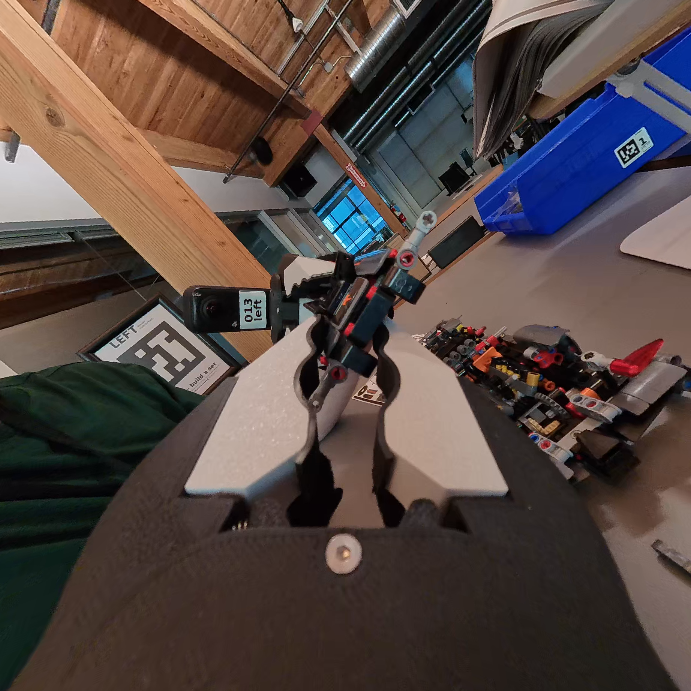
the depth at the bench located at (533, 296)? (in millimeters) A rough figure will do. Leave out the unit. -> 358
point (432, 252) further from lens than point (362, 480)
(Y/N) -> Y
Determine whether point (95, 456) is located at a distance greater than 200 mm from the camera. (Y/N) -> Y
How far does the camera sit from point (363, 436)? (in millimeters) A rough figure will do. Leave out the unit. -> 390
Which is farther from the spot the photo was taken from, point (349, 537) or point (531, 387)? -> point (531, 387)
